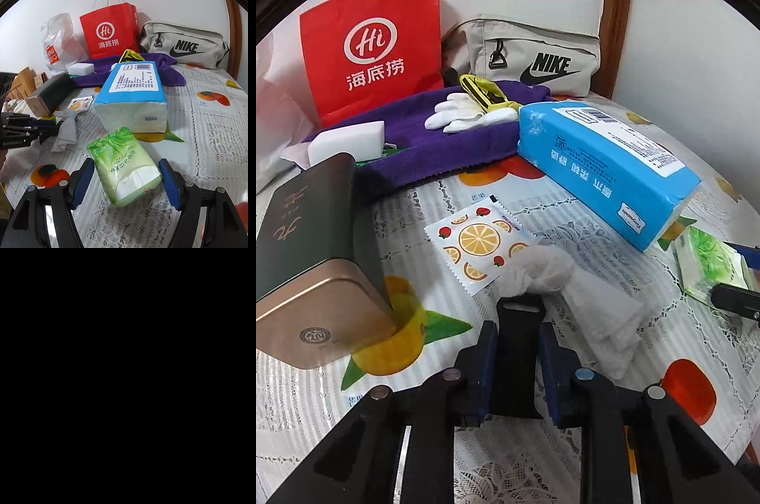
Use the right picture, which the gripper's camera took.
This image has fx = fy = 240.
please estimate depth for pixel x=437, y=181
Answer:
20.3 cm
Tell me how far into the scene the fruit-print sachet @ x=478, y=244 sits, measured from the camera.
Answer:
16.2 cm
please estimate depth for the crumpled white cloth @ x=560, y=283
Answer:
12.7 cm
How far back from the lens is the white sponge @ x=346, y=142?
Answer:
17.5 cm
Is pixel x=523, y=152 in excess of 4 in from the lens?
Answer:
yes
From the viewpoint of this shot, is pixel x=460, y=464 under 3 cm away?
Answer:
no
